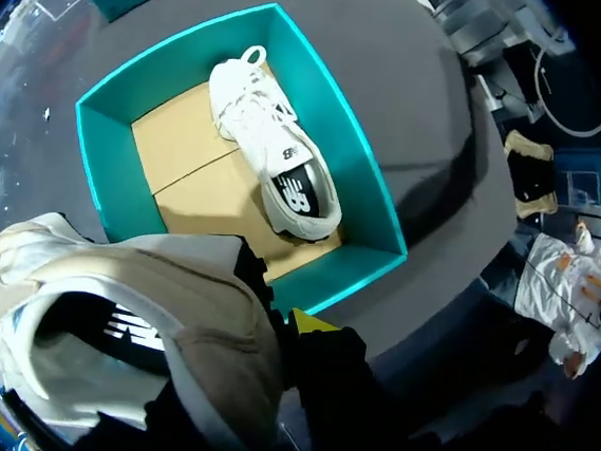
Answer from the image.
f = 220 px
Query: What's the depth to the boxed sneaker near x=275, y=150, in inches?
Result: 9.2 in, roughly.
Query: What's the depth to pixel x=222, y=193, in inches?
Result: Depth: 12.7 in.
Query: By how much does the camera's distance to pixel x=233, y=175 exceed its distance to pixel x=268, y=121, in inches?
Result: Just about 3.4 in.
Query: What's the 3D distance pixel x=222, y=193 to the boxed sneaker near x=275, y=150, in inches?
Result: Around 5.2 in.
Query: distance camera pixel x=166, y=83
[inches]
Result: Close to 9.6 in.
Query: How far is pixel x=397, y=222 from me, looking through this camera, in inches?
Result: Roughly 9.2 in from the viewpoint.
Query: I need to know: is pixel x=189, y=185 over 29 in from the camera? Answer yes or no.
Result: No.
